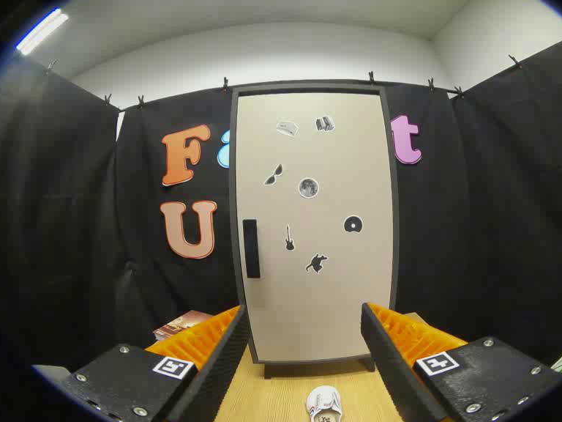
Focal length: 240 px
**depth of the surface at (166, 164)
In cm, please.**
~109.0 cm

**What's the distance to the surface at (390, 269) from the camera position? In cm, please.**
~50.3 cm

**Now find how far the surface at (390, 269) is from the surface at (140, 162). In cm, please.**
~124.9 cm

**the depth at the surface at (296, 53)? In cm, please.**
~116.4 cm

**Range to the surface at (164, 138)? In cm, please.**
~109.2 cm

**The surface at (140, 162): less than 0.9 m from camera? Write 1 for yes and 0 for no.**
0

